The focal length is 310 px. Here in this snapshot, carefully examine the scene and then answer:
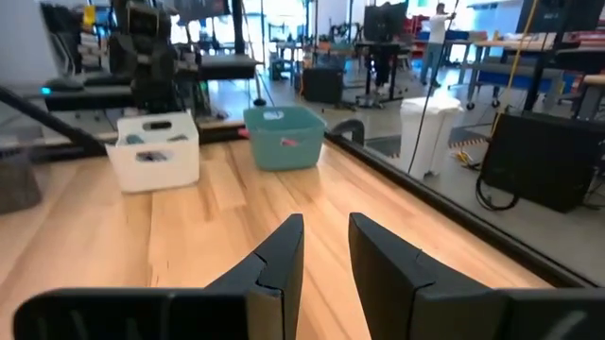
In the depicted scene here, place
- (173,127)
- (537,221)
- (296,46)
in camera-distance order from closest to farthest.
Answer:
(173,127) < (537,221) < (296,46)

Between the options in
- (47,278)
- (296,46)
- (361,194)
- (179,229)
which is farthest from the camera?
(296,46)

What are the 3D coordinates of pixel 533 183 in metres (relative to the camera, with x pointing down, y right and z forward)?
(0.078, 1.568, 2.037)

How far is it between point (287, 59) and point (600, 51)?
4.068 metres

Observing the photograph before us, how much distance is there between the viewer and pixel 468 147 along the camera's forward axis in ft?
10.289

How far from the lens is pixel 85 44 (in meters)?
0.463

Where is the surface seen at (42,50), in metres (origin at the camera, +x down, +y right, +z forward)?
(-2.021, -4.285, 5.042)

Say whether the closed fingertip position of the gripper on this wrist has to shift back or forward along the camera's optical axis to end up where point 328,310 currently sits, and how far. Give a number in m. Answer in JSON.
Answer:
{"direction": "forward", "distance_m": 0.175}

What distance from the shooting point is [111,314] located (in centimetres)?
3.3

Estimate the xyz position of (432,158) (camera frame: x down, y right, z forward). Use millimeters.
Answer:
(-111, 1058, 2442)

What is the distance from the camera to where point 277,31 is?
500.7 centimetres

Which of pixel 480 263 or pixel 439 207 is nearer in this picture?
pixel 480 263

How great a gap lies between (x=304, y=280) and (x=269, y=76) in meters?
5.504

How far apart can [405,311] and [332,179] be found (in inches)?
18.87

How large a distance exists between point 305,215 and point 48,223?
13.81 inches

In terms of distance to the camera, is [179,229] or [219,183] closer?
[179,229]

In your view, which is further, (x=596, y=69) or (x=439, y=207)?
(x=596, y=69)

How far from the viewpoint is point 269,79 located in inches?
218.97

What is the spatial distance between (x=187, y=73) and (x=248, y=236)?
319mm

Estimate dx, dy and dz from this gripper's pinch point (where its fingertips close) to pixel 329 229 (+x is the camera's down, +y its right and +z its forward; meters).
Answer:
(0.058, 0.028, 0.293)

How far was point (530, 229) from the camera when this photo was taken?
182.5cm

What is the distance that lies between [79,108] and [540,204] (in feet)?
8.615

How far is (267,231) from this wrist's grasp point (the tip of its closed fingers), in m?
0.301

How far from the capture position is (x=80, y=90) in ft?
3.252

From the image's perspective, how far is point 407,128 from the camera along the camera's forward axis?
7.763ft

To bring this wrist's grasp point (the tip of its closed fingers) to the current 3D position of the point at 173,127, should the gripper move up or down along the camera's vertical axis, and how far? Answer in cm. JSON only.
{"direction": "up", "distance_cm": 10.8}

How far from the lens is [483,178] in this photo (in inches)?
89.34
